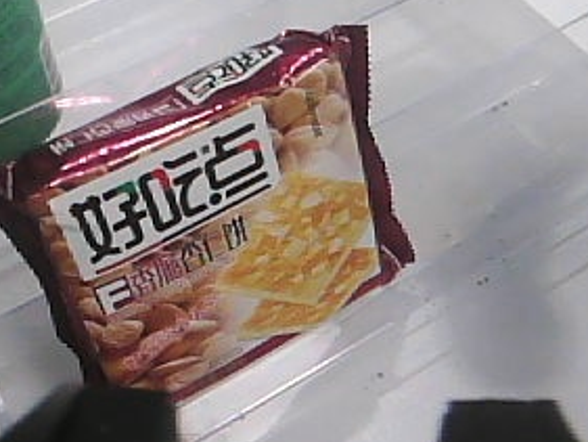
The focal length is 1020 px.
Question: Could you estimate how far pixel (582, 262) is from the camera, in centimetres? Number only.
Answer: 46.4

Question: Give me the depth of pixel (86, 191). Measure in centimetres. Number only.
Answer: 34.1

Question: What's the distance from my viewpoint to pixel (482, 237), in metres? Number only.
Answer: 0.475

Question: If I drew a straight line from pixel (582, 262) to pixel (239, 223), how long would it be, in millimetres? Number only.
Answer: 174

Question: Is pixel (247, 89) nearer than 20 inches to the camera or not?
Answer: yes

